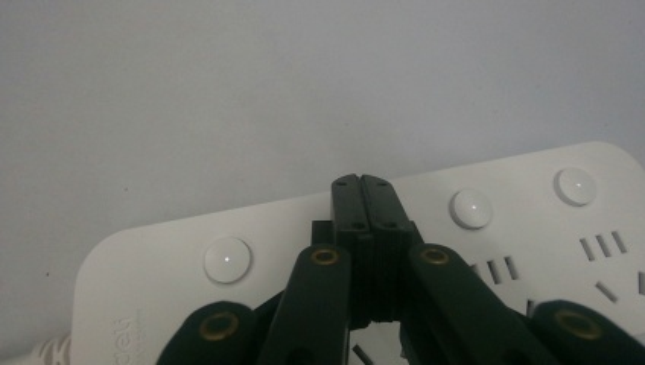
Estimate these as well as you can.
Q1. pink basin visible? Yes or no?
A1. No.

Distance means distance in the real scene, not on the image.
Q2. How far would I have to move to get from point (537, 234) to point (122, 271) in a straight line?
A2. 0.138 meters.

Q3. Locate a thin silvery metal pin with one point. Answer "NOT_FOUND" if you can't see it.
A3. NOT_FOUND

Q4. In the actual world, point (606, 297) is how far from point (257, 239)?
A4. 0.116 meters.

